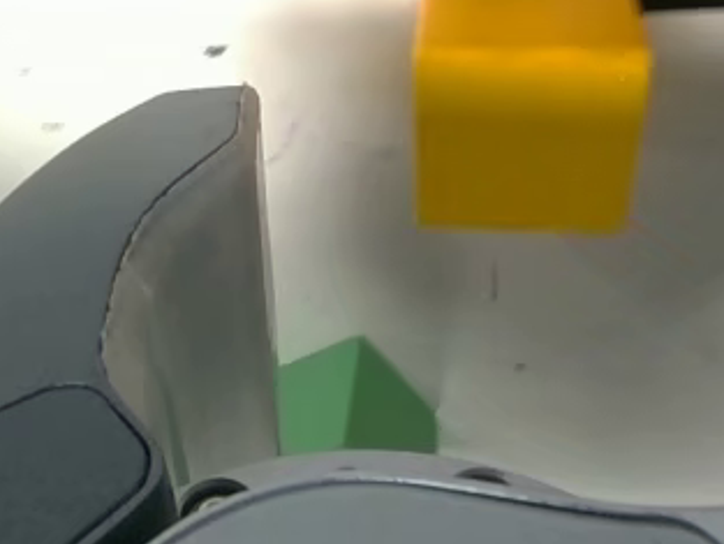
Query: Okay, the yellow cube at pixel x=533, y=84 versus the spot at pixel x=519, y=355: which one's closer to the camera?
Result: The yellow cube at pixel x=533, y=84.
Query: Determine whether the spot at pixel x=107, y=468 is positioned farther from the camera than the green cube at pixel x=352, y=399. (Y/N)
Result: N.
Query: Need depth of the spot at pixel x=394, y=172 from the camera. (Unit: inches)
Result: 8.9 in.
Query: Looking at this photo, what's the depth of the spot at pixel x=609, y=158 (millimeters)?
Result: 165 mm.
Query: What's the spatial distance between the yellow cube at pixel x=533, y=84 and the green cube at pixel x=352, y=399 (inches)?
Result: 4.6 in.
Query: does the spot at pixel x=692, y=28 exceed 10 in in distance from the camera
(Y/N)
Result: N.
